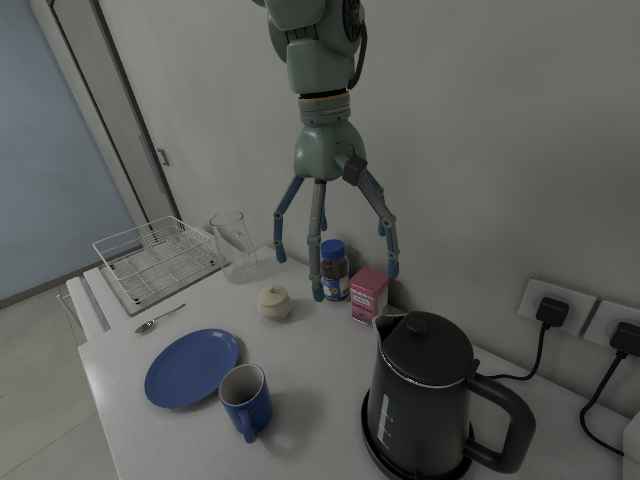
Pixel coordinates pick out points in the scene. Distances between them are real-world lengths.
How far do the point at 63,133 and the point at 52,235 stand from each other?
93.7cm

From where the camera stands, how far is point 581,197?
38.2 cm

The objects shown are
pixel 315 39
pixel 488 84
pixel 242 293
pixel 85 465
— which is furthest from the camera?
pixel 85 465

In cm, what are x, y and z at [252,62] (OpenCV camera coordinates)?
(-17.6, -46.3, 71.4)

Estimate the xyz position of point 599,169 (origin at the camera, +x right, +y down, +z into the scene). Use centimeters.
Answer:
(36.5, -9.2, 35.8)

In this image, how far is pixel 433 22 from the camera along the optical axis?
16.30 inches

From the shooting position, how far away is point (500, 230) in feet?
1.550

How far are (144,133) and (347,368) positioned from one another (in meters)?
1.579

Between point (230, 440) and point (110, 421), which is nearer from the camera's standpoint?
point (230, 440)

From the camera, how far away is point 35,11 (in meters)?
2.076

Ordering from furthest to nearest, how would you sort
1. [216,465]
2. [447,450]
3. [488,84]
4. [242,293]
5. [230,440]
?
1. [242,293]
2. [230,440]
3. [216,465]
4. [488,84]
5. [447,450]

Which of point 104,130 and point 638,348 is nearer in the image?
point 638,348

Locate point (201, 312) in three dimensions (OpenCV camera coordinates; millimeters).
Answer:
(-340, 208, 787)

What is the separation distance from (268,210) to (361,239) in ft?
1.316

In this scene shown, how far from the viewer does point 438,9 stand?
403 mm

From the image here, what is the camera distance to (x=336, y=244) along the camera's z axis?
2.352ft

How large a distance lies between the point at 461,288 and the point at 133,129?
1.883 m

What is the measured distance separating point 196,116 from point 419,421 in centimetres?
115.2

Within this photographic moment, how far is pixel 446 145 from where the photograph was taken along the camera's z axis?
18.68 inches

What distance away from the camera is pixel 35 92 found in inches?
88.31

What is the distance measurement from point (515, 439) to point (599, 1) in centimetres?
50.3

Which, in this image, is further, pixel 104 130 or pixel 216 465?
pixel 104 130

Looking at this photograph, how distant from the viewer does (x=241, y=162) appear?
95.9 cm
